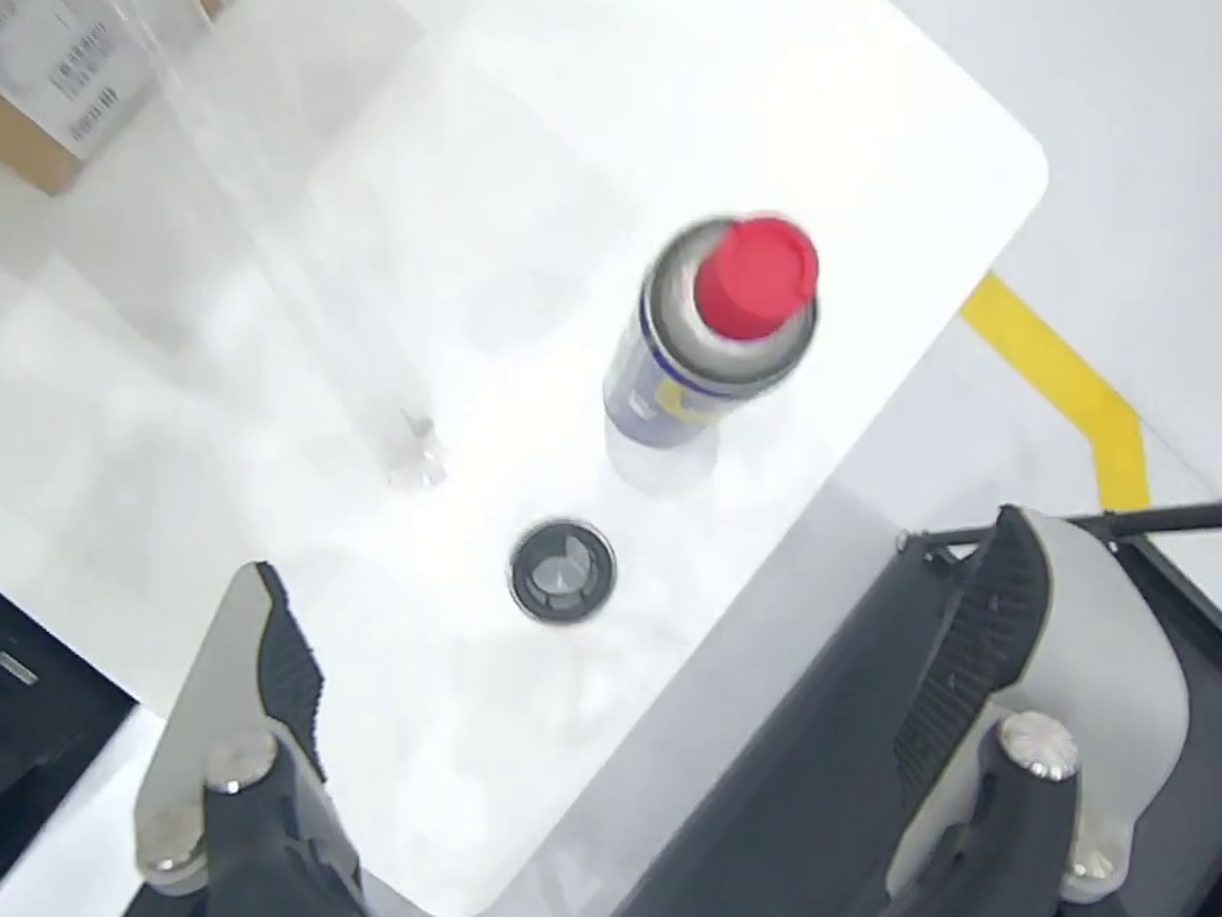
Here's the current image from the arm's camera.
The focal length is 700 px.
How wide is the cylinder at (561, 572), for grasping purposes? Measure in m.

0.055 meters

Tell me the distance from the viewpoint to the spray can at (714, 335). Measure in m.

0.235 meters

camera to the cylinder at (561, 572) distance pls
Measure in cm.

37.7 centimeters

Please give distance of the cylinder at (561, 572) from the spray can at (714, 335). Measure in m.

0.182 meters

